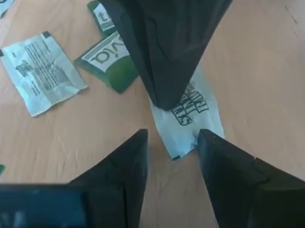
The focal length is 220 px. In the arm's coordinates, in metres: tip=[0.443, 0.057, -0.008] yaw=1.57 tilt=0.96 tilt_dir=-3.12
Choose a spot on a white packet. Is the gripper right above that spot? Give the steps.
White packet: pixel (185, 116)
Going straight down, the gripper lands at: (176, 143)
Offset right in the picture ~ 0.005 m
Offset up in the picture ~ 0.014 m
Picture right, in the arm's axes = (cos(yaw), sin(yaw)) = (cos(1.57), sin(1.57)) = (0.001, 1.000)
Picture up, in the arm's axes = (-sin(yaw), cos(yaw)) = (-1.000, 0.001)
Move = offset right * picture right + offset up * picture up = 0.005 * (0.001, 1.000) + 0.014 * (-1.000, 0.001) = (-0.014, 0.005) m
Goal = tip + move = (0.443, 0.057) + (-0.014, 0.005) = (0.429, 0.062) m
Distance to move = sqrt((-0.014)**2 + 0.005**2) = 0.015 m
Lined up (within 0.02 m)? 0.015 < 0.02, so yes
